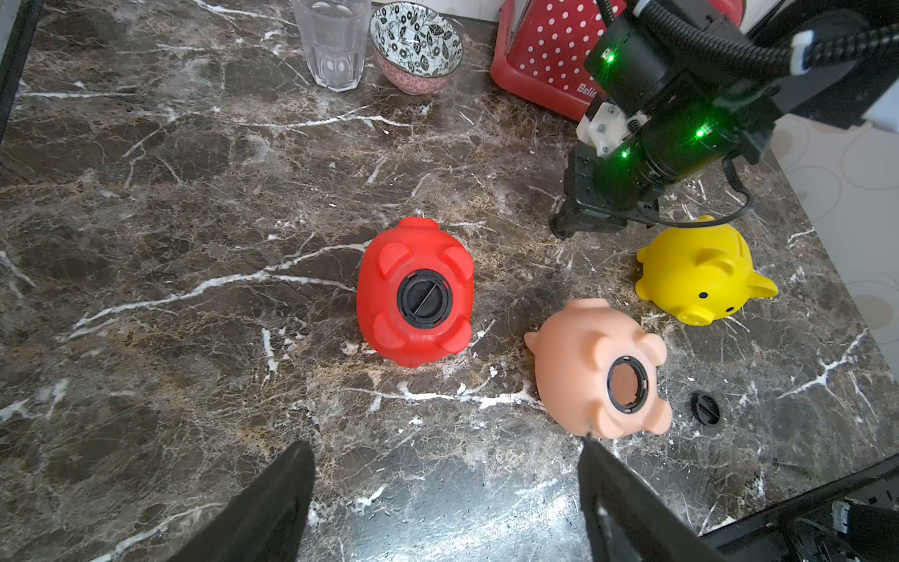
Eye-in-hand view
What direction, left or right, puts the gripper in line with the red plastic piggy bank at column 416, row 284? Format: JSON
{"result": "left"}
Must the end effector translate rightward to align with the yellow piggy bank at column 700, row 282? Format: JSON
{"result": true}
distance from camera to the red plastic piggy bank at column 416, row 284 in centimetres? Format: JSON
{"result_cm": 24.7}
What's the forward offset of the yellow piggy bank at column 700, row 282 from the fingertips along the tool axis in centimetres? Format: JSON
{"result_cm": 24.0}
